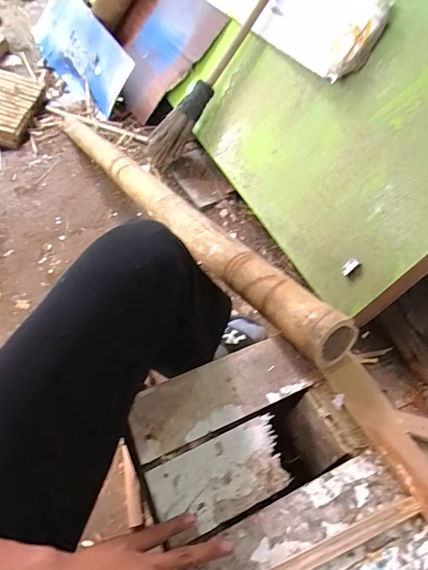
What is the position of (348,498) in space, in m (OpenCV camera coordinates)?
(0.146, 0.232, 0.424)

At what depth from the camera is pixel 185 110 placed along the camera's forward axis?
1184 mm

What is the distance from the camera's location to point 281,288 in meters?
0.52

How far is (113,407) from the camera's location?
1.416 ft

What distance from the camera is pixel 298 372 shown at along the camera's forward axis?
515 millimetres

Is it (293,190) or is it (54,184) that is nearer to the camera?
(293,190)

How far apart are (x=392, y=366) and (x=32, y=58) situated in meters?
1.97

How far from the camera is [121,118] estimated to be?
1.43m

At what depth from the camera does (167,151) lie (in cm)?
124.2

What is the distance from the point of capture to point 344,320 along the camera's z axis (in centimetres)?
46.2

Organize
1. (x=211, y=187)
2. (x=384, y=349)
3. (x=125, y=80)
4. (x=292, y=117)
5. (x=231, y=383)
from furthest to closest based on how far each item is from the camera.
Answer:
1. (x=125, y=80)
2. (x=211, y=187)
3. (x=292, y=117)
4. (x=384, y=349)
5. (x=231, y=383)

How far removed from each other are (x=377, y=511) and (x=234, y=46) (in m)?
1.21

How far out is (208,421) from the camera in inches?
18.58

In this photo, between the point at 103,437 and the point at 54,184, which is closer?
the point at 103,437

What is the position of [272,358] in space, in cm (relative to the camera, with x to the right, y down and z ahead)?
(7.9, 9.9, 52.3)

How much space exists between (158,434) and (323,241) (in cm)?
61.2

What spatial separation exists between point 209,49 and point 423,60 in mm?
721

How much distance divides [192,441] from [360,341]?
0.60 metres

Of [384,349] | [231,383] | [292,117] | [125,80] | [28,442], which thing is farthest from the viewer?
[125,80]

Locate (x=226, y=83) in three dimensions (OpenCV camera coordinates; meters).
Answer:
(0.038, -0.615, 1.192)

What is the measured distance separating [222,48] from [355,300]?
95.1 centimetres

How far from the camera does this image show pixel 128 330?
416 millimetres

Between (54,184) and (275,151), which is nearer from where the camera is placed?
(275,151)
